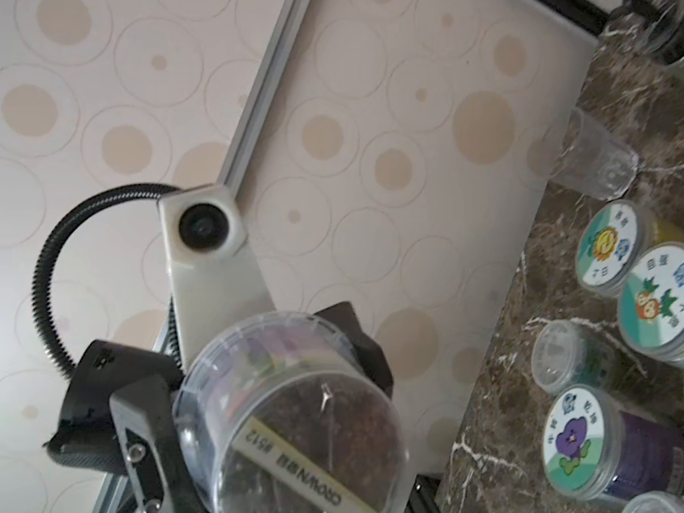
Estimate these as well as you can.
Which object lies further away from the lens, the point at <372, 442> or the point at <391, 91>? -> the point at <391, 91>
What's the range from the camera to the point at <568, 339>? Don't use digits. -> twenty inches
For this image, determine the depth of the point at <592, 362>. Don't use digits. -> twenty inches
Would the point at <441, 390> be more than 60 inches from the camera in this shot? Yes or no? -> no
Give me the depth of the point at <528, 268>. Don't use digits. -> twenty-nine inches
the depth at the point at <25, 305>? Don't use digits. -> thirty inches
